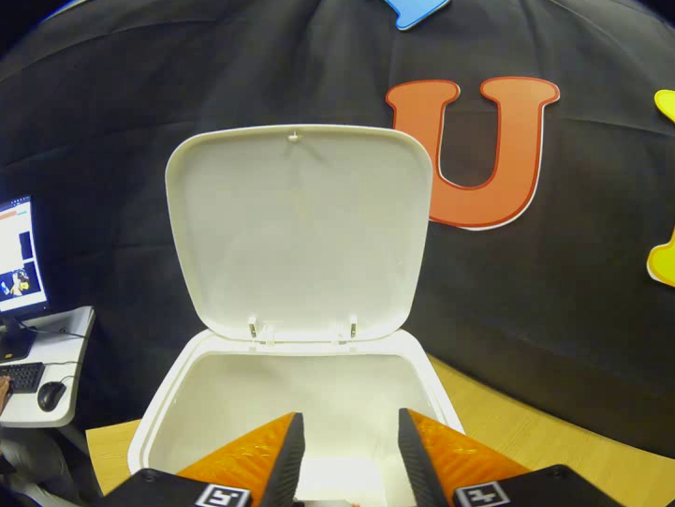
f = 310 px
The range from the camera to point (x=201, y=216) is 20.0 cm.
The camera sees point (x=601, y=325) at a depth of 32.7 cm.
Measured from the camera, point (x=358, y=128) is 17.7 cm away.
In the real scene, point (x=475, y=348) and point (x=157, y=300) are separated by 89.5 cm, point to point.
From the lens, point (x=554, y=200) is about 32.6 cm away.
